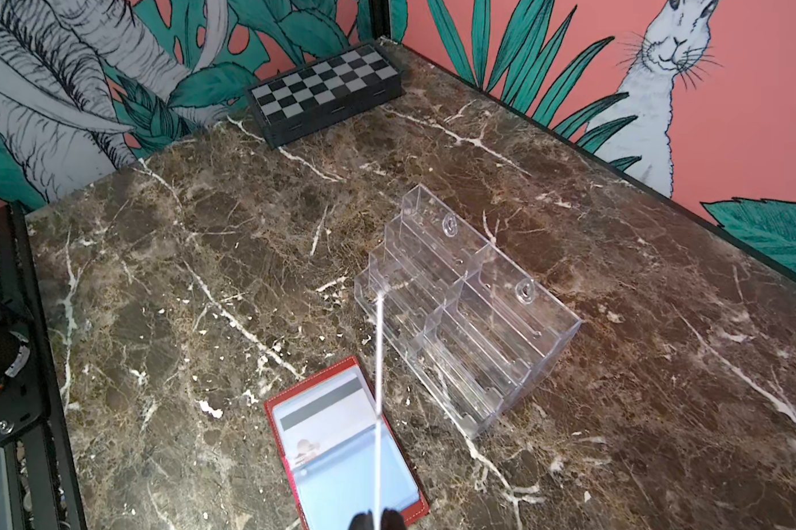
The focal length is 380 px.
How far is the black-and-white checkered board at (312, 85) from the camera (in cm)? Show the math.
Physical span ≈ 22.2 cm
Edge pixels: (259, 106), (384, 59)
Span in the image = √((384 − 259)² + (106 − 59)²) = 134 px
Distance from the camera = focal length × physical span ÷ span in the image = 380 × 22.2 ÷ 134 = 63.0 cm
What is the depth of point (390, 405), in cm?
38.6
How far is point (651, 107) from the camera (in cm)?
47.0
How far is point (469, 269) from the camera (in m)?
0.362
